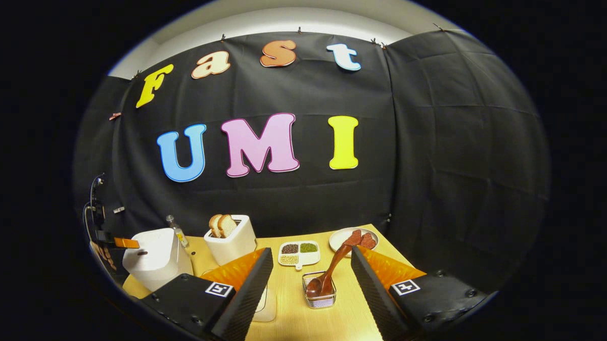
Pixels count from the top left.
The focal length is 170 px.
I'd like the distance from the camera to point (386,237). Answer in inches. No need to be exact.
36
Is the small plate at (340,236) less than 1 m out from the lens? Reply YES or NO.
YES
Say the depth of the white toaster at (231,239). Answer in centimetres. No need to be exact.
44
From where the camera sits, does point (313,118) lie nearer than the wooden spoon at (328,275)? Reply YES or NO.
NO
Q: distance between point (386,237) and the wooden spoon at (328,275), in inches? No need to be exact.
33
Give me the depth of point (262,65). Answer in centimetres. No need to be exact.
68
